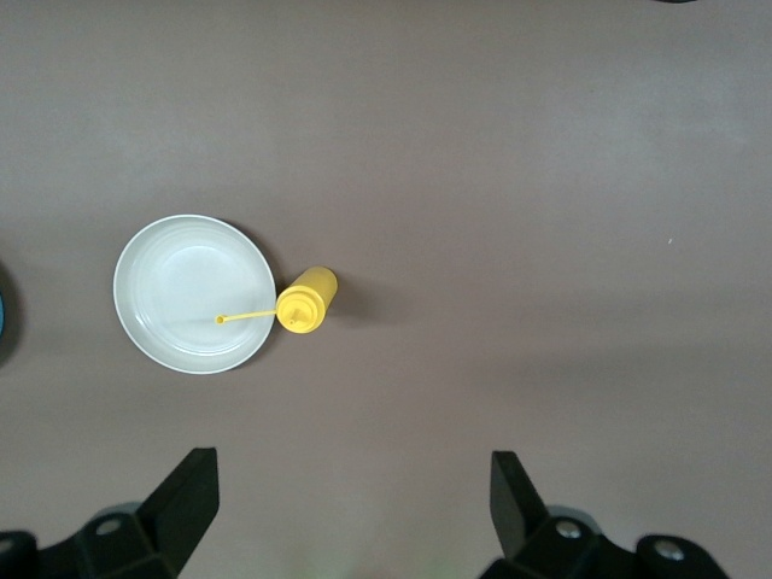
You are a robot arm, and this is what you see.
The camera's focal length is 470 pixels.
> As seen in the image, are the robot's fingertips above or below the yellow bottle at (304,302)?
Below
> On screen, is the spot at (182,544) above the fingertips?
No
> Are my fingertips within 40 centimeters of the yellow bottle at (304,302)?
Yes
